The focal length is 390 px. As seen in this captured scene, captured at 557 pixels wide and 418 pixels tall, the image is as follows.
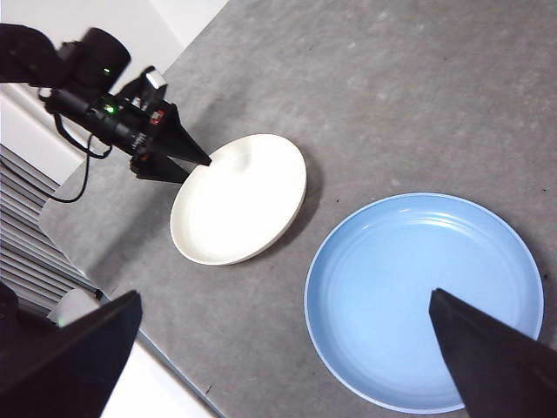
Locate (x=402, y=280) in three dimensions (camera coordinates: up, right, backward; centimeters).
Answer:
(-6.9, 11.0, -37.1)

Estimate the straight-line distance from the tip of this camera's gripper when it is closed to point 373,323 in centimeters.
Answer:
26.3

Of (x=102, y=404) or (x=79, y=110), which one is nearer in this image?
(x=102, y=404)

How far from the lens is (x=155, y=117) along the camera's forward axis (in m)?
0.461

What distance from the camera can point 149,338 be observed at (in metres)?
0.470

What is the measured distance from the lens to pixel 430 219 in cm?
38.7

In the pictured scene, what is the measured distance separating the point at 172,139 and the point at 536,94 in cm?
42.0

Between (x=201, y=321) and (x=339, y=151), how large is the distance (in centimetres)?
26.6

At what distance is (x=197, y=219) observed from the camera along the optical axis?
1.750ft

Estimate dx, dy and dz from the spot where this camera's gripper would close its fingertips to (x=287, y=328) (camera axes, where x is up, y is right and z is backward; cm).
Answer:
(-9.4, 0.1, -27.7)

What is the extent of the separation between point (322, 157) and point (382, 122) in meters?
0.087

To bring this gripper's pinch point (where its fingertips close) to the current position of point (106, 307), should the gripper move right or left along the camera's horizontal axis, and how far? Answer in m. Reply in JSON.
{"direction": "left", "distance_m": 0.050}

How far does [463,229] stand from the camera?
0.369 m

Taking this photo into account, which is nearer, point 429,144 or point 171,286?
point 429,144

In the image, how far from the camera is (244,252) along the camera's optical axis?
0.462m

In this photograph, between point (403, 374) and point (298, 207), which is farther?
point (298, 207)

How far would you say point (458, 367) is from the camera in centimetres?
10.5

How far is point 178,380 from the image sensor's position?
0.427m

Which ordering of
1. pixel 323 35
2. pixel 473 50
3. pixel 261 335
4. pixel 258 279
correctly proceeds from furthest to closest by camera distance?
pixel 323 35 → pixel 473 50 → pixel 258 279 → pixel 261 335

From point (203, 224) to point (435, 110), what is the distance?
327 mm

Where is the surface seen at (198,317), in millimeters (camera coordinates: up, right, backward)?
(-127, -101, -456)

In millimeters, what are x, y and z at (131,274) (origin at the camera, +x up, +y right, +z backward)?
(-92, -212, -543)

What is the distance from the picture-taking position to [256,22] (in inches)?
30.79

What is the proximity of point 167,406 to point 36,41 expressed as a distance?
0.390m

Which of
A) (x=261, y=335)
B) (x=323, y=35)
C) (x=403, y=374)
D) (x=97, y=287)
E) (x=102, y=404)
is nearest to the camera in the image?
(x=102, y=404)

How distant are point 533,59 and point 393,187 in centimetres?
22.1

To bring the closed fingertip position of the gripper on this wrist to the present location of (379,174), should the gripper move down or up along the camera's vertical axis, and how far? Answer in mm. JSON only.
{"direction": "up", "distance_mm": 68}
